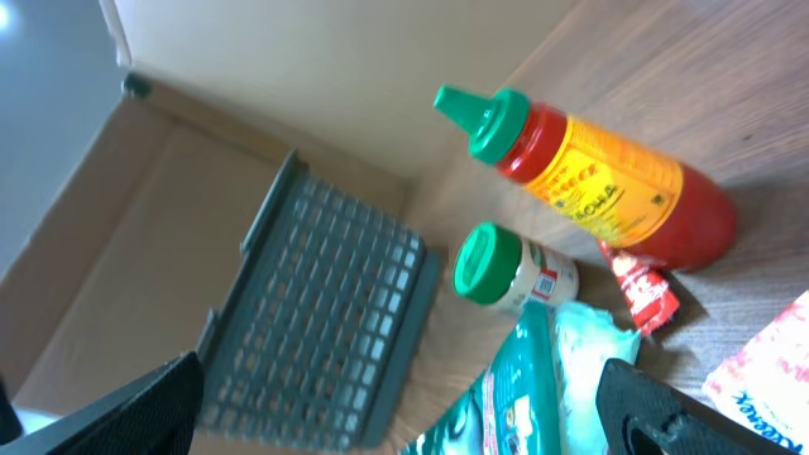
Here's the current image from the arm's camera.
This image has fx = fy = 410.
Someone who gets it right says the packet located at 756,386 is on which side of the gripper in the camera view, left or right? right
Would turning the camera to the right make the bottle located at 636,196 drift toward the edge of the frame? no
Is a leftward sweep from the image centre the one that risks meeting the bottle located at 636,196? no
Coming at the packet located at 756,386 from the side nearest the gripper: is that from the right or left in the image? left
